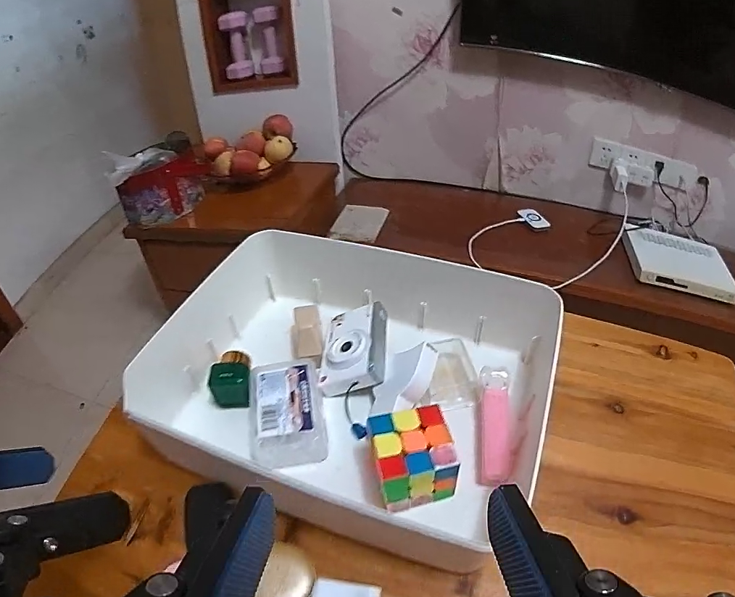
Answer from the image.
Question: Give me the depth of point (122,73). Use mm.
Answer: 1919 millimetres

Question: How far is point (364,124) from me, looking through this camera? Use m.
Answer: 1.267 metres

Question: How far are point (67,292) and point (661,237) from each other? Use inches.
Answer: 89.1 inches

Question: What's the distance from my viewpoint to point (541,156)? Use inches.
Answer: 45.8 inches

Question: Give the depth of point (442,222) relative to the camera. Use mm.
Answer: 1155 millimetres

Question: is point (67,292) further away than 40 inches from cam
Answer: yes

